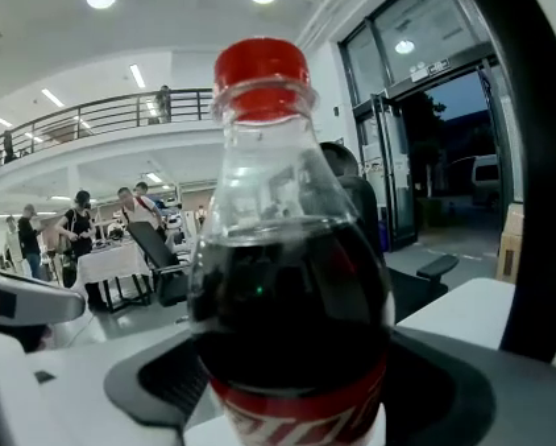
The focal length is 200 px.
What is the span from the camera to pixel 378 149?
3231mm

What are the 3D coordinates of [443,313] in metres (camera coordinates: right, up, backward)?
(0.267, -0.146, -0.245)

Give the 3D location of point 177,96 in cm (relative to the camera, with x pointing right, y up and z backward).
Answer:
(-213.0, 263.9, -360.2)

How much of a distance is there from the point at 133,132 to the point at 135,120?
12.52 inches

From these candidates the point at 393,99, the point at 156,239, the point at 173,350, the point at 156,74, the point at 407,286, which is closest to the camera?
the point at 173,350

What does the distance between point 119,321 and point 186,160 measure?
3.39 m

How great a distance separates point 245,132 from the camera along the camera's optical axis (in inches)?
2.89

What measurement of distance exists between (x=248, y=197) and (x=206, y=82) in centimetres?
503.8

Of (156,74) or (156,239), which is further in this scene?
(156,74)

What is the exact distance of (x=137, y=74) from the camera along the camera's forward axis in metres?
3.06

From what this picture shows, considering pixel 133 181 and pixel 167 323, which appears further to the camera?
pixel 133 181

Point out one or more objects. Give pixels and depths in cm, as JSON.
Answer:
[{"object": "drink bottle", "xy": [291, 290], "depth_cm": 5.4}]

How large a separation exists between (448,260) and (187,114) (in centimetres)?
460.2

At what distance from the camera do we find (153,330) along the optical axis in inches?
64.51

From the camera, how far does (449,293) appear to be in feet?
0.96

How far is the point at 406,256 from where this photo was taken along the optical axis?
8.305 feet

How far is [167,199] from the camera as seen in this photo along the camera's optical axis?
422.6 cm

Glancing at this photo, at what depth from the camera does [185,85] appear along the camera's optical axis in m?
3.63
